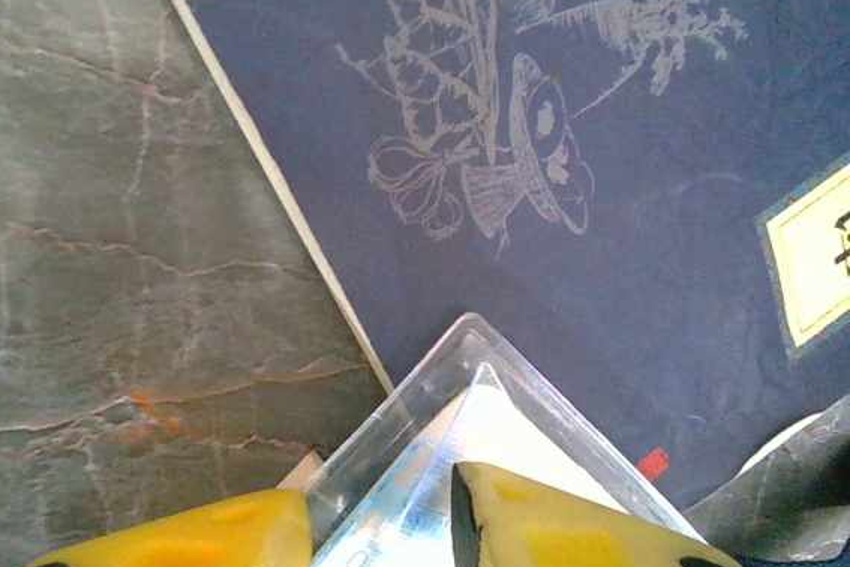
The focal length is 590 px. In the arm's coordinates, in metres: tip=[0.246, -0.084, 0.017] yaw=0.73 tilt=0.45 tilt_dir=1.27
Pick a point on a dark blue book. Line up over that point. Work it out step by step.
Dark blue book: pixel (568, 129)
Spot straight below the gripper: (362, 484)
Error right in the image ~ 0.042 m
Error up in the image ~ 0.056 m
Image right, in the arm's axes = (cos(yaw), sin(yaw)) = (cos(0.73), sin(0.73)) = (0.745, 0.667)
Image up, in the arm's axes = (-sin(yaw), cos(yaw)) = (-0.667, 0.745)
Move = error right * image right + error up * image up = 0.042 * (0.745, 0.667) + 0.056 * (-0.667, 0.745) = (-0.006, 0.070) m
Target = tip + move = (0.246, -0.084) + (-0.006, 0.070) = (0.240, -0.014) m
Length of the move = sqrt((-0.006)**2 + 0.070**2) = 0.070 m
Lined up to begin with (within 0.02 m)? 0.070 >= 0.02, so no
